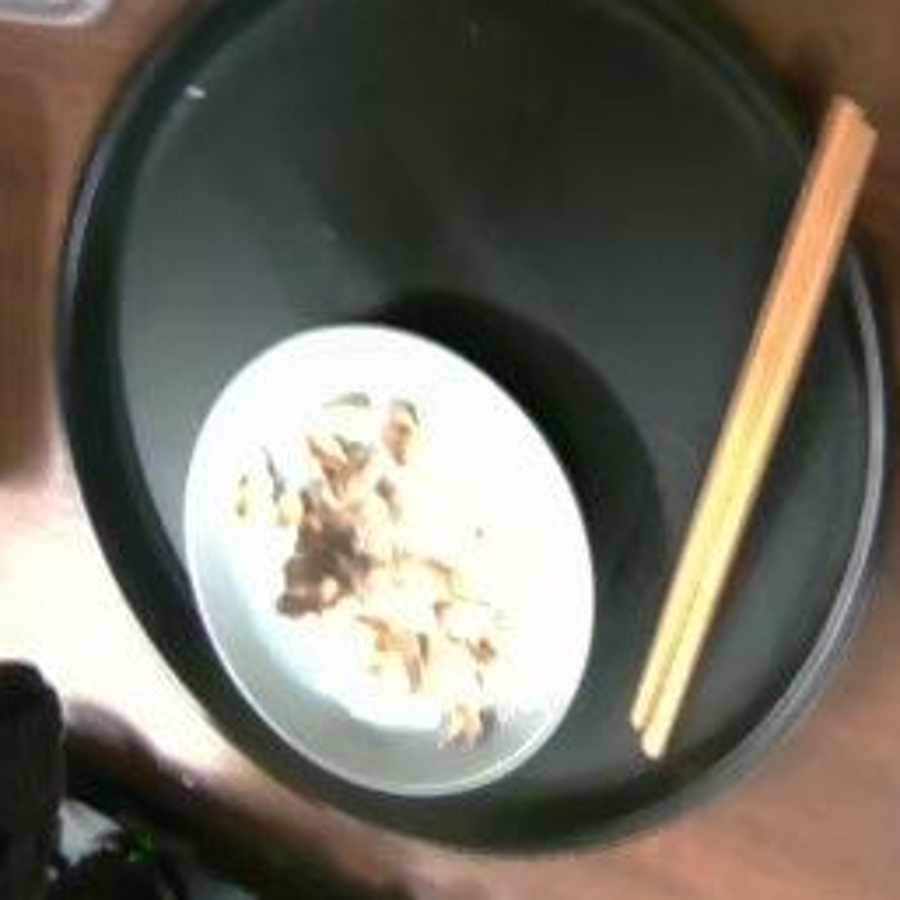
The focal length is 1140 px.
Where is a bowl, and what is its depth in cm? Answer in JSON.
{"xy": [341, 716], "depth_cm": 47.1}
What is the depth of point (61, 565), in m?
0.542
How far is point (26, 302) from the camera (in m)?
0.532
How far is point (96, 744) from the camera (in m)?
0.546
